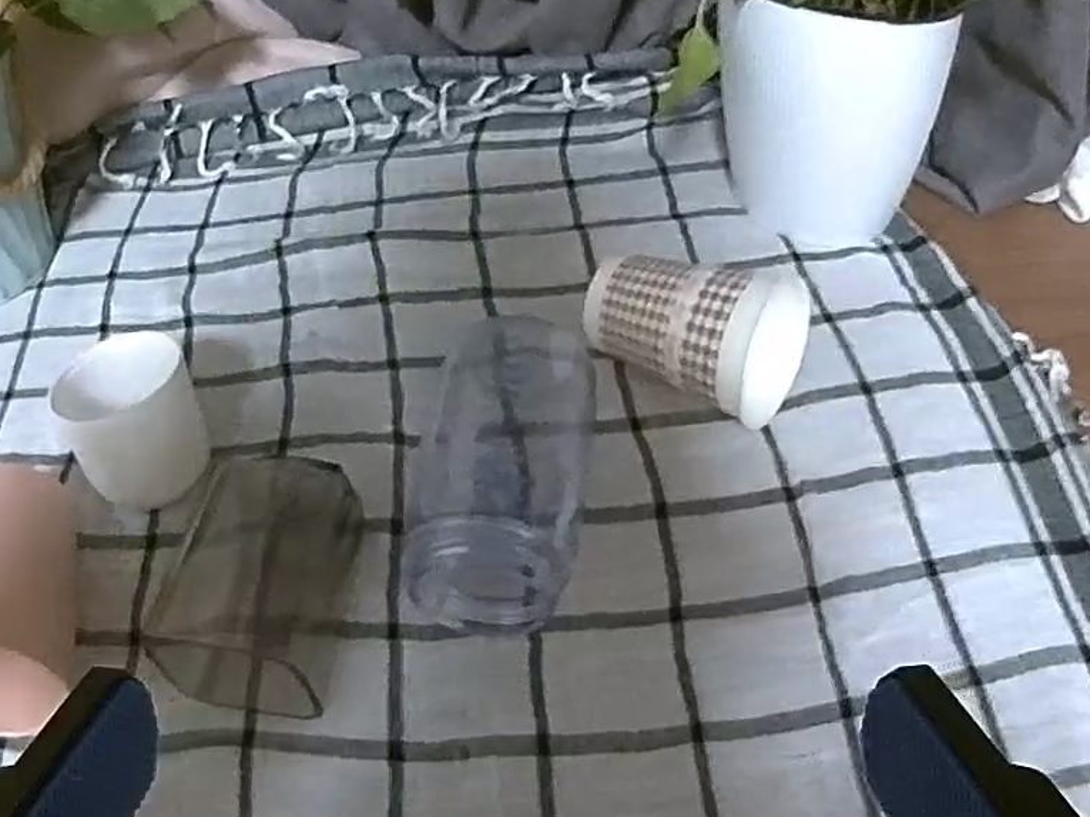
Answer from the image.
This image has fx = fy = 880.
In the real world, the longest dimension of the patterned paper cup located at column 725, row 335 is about 11 centimeters.
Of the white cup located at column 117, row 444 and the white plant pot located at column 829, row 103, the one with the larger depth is the white plant pot.
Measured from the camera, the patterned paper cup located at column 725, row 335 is 38 centimeters away.
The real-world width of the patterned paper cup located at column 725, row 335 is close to 6 centimeters.
